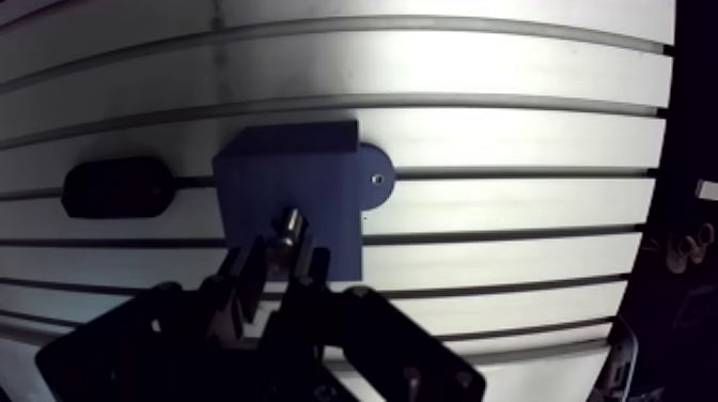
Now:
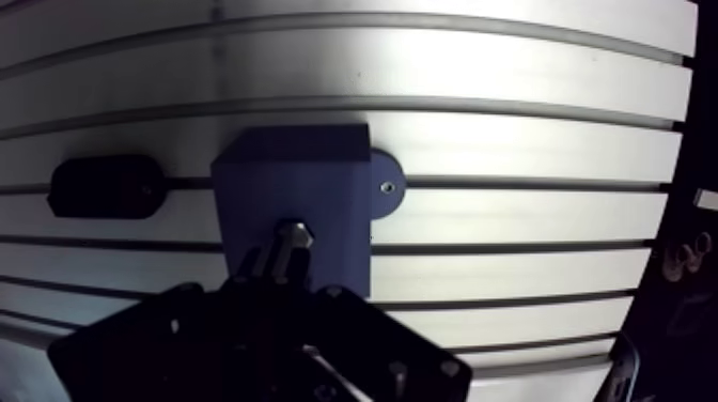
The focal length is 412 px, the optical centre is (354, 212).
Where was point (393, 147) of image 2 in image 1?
[383, 141]
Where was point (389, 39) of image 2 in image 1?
[378, 40]
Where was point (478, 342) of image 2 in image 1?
[475, 328]
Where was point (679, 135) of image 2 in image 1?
[663, 121]
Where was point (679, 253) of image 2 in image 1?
[681, 245]
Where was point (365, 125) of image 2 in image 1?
[355, 121]
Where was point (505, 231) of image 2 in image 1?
[496, 219]
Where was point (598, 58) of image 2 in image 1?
[579, 50]
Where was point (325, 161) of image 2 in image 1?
[318, 155]
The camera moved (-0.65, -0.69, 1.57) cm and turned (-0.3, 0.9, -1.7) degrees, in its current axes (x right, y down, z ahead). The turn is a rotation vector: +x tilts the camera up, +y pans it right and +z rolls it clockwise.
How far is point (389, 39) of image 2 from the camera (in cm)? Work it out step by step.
In image 1: (378, 40)
Lens distortion: too large to triangulate
Depth ≈ 21.8 cm
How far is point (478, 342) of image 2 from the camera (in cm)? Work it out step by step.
In image 1: (475, 328)
Lens distortion: too large to triangulate
Depth ≈ 31.8 cm
